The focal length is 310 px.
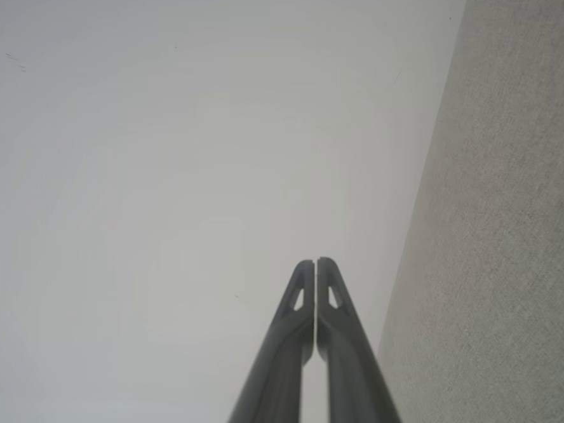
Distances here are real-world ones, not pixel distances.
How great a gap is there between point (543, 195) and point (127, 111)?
0.578 metres

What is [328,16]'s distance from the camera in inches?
18.79

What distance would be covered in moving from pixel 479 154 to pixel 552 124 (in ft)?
0.275

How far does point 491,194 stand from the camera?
0.224m

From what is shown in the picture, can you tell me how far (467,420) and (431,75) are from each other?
0.501 metres

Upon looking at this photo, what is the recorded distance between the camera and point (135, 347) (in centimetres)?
79.0

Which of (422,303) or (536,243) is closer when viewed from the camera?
(536,243)

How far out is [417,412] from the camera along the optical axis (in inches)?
14.68

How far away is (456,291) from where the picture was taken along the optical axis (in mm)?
275

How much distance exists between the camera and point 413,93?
1.714ft

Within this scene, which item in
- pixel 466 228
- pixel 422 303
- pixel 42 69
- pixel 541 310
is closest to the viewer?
pixel 541 310

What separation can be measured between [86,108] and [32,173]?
165 millimetres

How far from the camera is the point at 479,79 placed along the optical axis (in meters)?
0.257

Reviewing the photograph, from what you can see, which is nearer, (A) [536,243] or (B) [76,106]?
(A) [536,243]

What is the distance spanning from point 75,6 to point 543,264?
2.130 ft

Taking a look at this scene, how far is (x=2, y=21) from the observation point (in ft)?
1.582

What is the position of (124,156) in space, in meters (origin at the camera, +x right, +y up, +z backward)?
(-0.275, 0.097, -0.573)

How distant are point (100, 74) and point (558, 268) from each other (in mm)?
626

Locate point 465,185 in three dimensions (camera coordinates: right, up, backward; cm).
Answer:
(16.7, 2.3, -26.8)

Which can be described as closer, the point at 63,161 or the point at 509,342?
the point at 509,342

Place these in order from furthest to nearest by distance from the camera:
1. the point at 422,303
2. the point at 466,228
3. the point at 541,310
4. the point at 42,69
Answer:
1. the point at 42,69
2. the point at 422,303
3. the point at 466,228
4. the point at 541,310

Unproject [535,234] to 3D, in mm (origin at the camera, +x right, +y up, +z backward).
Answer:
(155, -14, -175)

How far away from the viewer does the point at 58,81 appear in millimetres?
525
